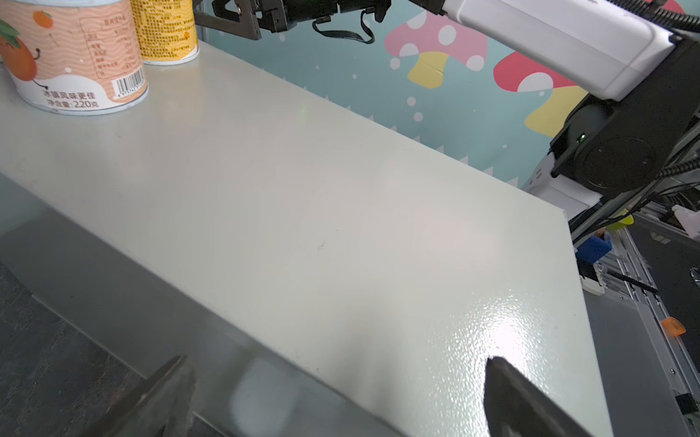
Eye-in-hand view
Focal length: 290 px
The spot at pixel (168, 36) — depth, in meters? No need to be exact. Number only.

0.23

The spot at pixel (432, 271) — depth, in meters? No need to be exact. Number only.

0.17

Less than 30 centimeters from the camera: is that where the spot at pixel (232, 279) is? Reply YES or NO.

YES

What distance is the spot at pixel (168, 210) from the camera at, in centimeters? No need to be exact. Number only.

15

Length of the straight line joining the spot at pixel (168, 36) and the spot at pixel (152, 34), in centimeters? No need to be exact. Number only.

1

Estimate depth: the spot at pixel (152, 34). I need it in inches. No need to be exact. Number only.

9

